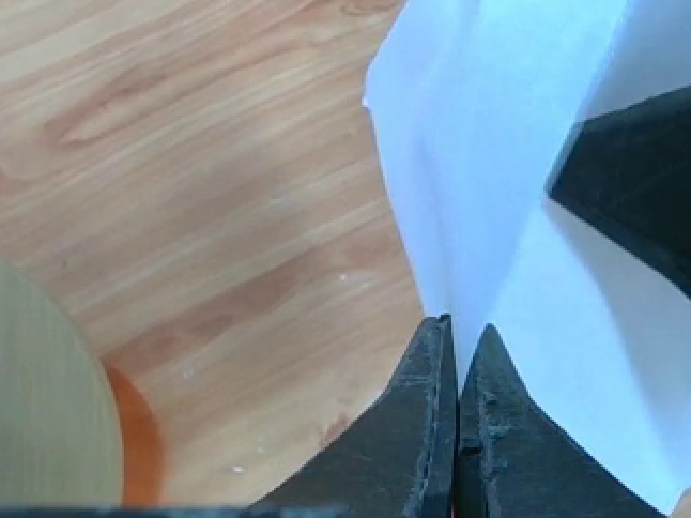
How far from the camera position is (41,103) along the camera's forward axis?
385mm

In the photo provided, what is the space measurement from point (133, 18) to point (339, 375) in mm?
169

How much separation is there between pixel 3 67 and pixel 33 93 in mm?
17

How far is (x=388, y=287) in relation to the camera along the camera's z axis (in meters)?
0.367

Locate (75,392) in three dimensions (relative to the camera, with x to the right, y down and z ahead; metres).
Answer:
(-0.061, 0.030, 0.222)

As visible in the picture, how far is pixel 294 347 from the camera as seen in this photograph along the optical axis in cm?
36.4

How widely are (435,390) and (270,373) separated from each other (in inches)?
10.08

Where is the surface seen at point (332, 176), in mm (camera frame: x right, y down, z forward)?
(-4, -33, 376)

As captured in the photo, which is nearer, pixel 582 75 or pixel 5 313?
pixel 582 75

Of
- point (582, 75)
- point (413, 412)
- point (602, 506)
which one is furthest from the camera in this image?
point (582, 75)

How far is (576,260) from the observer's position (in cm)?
15.1

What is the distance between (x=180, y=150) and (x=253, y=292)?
6.4 cm

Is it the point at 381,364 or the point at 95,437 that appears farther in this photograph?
the point at 381,364

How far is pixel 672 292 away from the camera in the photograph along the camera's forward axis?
0.494 ft

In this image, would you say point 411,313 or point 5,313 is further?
point 411,313

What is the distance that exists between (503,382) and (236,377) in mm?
259

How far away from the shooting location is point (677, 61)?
0.138 metres

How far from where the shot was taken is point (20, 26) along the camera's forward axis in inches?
15.38

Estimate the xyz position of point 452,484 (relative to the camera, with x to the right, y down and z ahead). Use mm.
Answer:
(10, 21, 85)

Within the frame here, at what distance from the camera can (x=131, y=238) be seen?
0.373 metres

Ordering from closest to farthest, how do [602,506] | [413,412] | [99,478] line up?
[602,506] < [413,412] < [99,478]

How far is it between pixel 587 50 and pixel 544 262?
0.037m

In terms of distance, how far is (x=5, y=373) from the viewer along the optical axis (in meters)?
0.223
